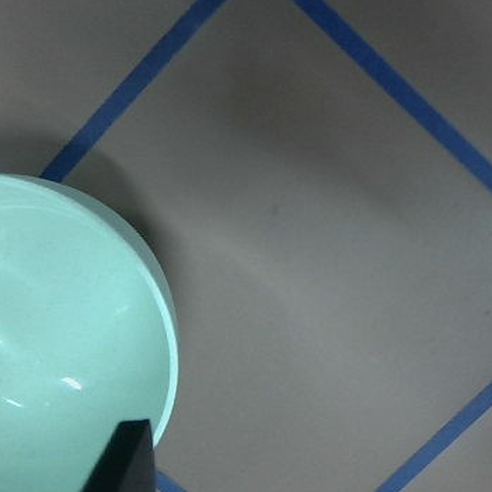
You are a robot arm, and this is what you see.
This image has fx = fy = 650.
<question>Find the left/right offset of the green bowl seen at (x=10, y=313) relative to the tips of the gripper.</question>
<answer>left 15.2 cm</answer>
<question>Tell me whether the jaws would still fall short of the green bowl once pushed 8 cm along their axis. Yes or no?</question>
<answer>yes</answer>
